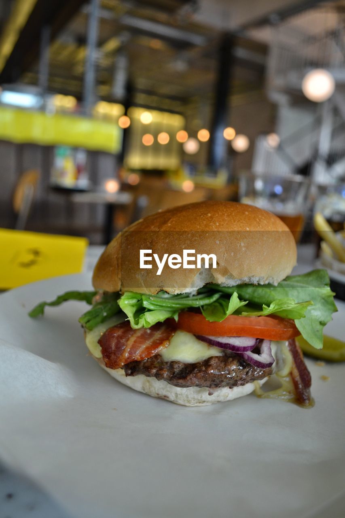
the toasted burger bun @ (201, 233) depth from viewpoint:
32.8 cm.
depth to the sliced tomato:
31.5 cm.
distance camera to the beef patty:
31.5 cm.
